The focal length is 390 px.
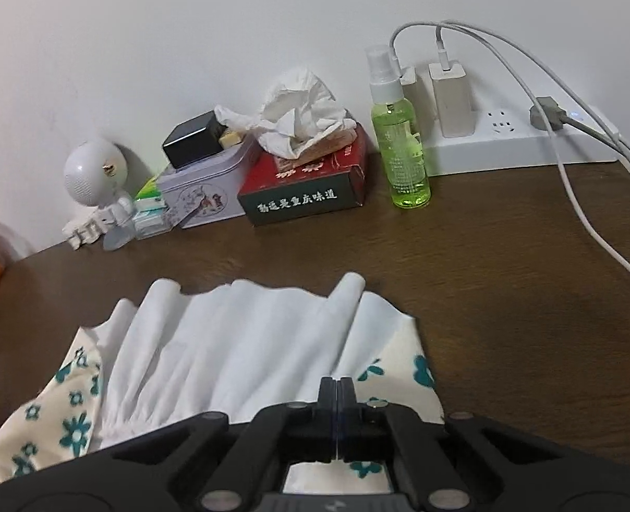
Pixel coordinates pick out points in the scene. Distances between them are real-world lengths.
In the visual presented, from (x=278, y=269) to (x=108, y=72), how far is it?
1.044 feet

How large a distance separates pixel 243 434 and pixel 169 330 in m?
0.220

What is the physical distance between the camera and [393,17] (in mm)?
298

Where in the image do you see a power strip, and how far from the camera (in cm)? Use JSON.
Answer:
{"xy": [504, 143], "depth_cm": 30.0}

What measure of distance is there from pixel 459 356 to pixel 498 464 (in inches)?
5.74

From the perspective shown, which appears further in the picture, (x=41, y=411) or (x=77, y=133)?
(x=77, y=133)

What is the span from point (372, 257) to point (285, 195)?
0.103 meters

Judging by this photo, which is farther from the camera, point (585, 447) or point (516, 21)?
point (516, 21)

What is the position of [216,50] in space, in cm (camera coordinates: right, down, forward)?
(-10.0, -20.7, 34.9)

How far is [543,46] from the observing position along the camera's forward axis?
277 mm

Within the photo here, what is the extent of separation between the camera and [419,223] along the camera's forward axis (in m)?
0.293

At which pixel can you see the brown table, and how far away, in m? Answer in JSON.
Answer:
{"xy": [520, 278], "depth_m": 0.222}

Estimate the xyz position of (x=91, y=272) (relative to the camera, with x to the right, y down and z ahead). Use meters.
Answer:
(-0.281, 0.015, 0.438)

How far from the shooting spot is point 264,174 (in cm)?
36.3

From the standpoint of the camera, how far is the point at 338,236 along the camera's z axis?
0.312 m

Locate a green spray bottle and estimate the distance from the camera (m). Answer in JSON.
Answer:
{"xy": [403, 148], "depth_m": 0.285}

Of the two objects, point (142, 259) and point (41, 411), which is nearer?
point (41, 411)

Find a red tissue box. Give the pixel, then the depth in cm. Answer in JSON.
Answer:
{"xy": [308, 184], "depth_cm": 32.7}

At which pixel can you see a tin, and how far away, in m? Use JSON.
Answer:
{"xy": [213, 194], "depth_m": 0.380}

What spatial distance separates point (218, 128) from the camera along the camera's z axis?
0.375 m

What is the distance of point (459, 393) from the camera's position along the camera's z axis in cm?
18.2

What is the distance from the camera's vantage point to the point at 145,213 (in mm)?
432

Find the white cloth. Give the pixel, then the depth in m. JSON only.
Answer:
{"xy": [243, 341], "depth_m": 0.249}
